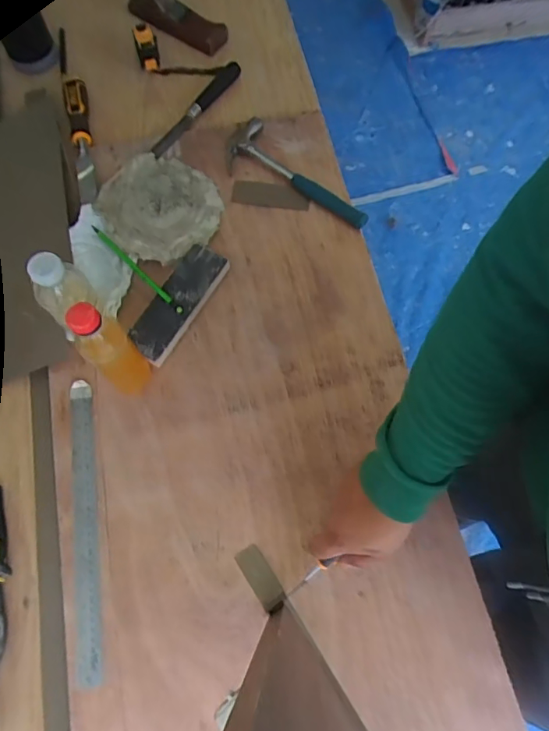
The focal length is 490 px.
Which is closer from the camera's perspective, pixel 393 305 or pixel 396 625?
pixel 396 625

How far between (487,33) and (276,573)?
212.2 centimetres

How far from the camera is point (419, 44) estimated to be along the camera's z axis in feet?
6.124

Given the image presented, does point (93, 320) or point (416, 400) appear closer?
point (416, 400)

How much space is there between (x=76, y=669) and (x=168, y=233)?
1.814 ft

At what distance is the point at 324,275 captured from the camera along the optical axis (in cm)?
71.2

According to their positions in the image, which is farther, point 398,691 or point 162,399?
point 162,399

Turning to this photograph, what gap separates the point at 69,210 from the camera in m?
0.674

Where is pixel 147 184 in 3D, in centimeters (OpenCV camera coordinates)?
(-18.9, -27.0, 72.9)

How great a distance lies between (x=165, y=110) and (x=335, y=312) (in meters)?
0.468

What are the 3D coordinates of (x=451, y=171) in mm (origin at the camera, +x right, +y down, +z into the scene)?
(584, -638, 1611)

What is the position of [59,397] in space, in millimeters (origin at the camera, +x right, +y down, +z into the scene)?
(-277, 42, 630)

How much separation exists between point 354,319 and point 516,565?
350 millimetres

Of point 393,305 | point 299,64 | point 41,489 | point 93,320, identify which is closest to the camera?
point 93,320

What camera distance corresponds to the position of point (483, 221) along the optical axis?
1521 millimetres

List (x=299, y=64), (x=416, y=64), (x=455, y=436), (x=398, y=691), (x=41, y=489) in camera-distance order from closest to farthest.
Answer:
(x=455, y=436) < (x=398, y=691) < (x=41, y=489) < (x=299, y=64) < (x=416, y=64)

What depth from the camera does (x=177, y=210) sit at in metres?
0.723

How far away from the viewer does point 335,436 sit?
0.619 meters

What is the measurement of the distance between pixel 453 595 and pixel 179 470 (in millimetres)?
349

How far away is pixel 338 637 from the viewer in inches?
21.17

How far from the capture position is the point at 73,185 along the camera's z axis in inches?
27.01

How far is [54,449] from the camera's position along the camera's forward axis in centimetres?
61.6

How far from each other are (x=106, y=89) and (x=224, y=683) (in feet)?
2.915
